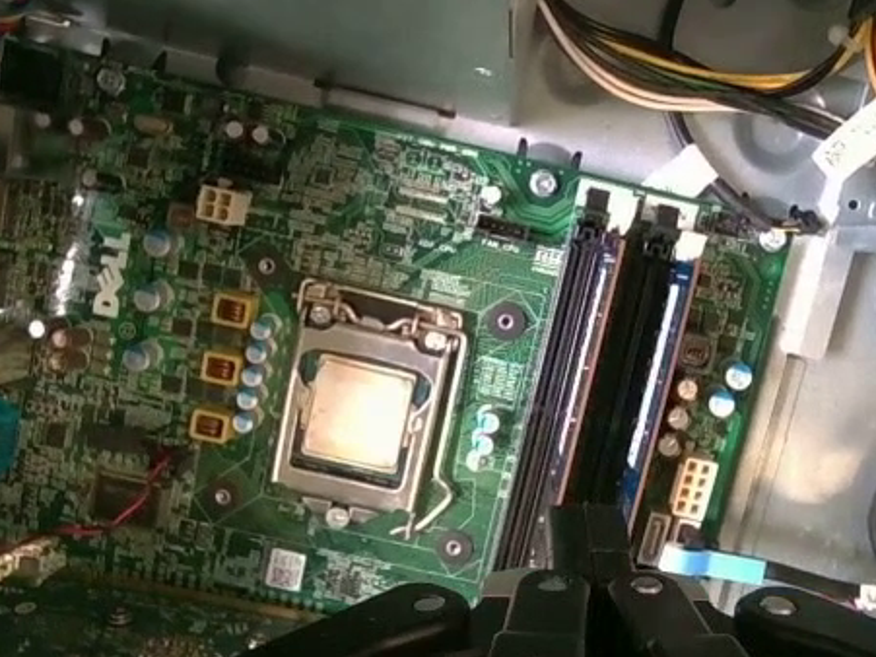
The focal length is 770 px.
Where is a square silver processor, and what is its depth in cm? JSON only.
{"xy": [381, 360], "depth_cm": 23.5}
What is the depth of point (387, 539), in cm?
24.7
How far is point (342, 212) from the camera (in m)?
0.23
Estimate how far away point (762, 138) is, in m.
0.24
